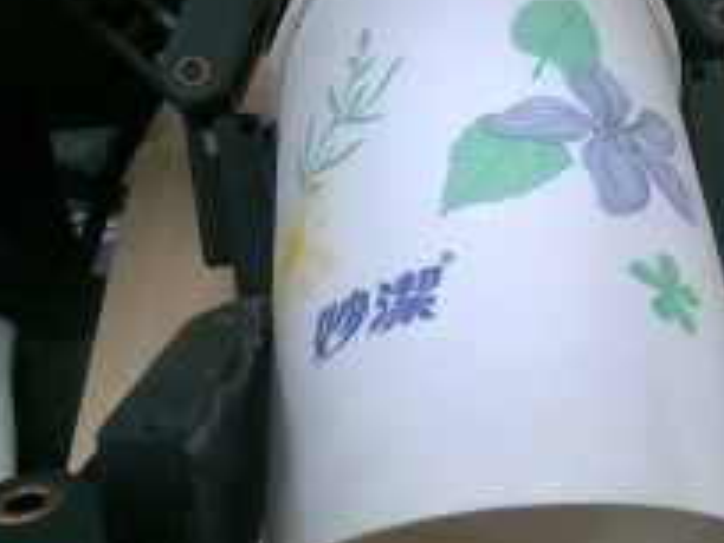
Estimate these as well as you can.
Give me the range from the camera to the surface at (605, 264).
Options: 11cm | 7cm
7cm
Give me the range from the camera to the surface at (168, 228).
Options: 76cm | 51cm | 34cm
34cm
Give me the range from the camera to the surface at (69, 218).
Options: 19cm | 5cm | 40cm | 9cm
40cm
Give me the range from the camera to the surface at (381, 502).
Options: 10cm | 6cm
6cm
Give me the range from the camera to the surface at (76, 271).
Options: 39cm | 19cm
39cm
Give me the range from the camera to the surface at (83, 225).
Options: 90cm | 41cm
41cm
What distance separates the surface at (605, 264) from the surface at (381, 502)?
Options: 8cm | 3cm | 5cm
3cm
